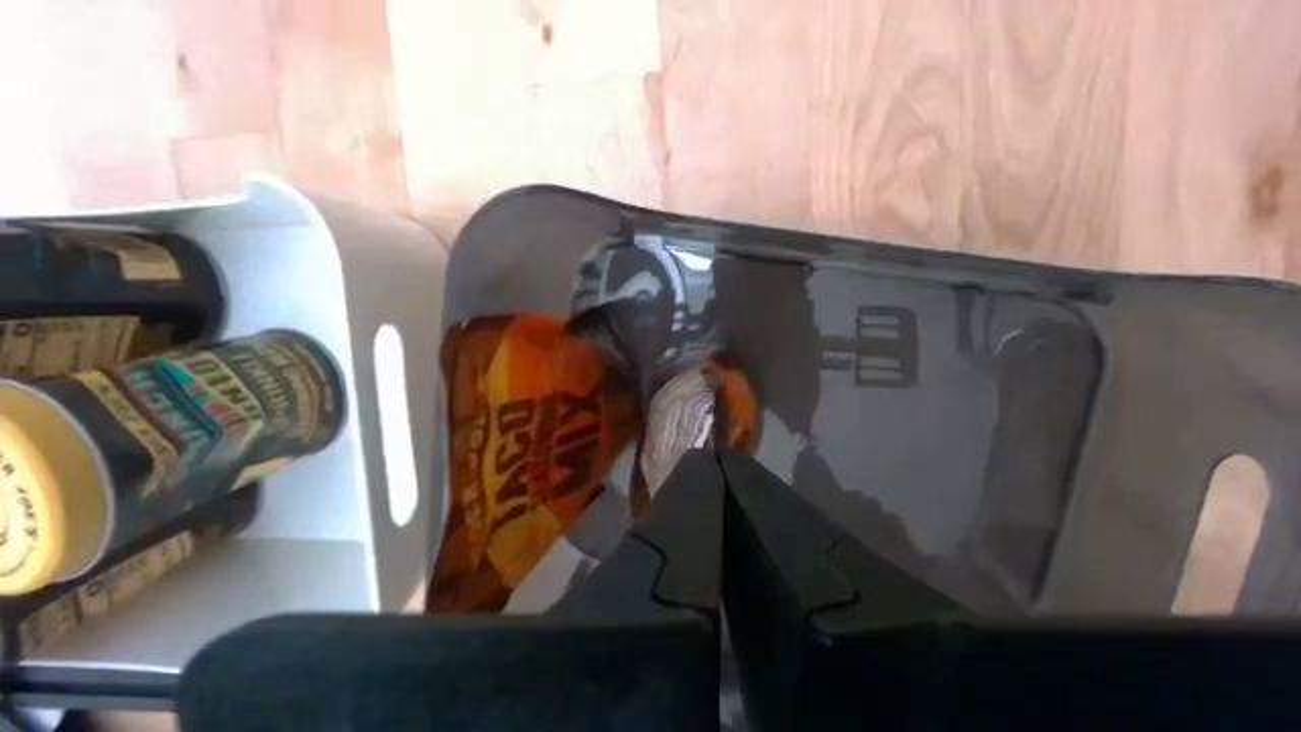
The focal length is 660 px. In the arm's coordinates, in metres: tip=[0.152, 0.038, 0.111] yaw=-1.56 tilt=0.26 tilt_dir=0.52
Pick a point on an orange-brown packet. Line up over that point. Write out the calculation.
Orange-brown packet: pixel (533, 452)
Going straight down, the gripper lands at: (732, 386)
Gap right in the image: about -0.048 m
Gap up in the image: about -0.007 m
Image right, in the arm's axes = (cos(yaw), sin(yaw)) = (cos(-1.56), sin(-1.56)) = (0.011, -1.000)
Image up, in the arm's axes = (-sin(yaw), cos(yaw)) = (1.000, 0.011)
Move = gap right * image right + gap up * image up = -0.048 * (0.011, -1.000) + (-0.007) * (1.000, 0.011) = (-0.008, 0.048) m
Target = tip + move = (0.152, 0.038) + (-0.008, 0.048) = (0.144, 0.086) m
Distance to move = sqrt((-0.008)^2 + 0.048^2) = 0.049 m
Already lined up (within 0.02 m)? 0.049 >= 0.02, so no
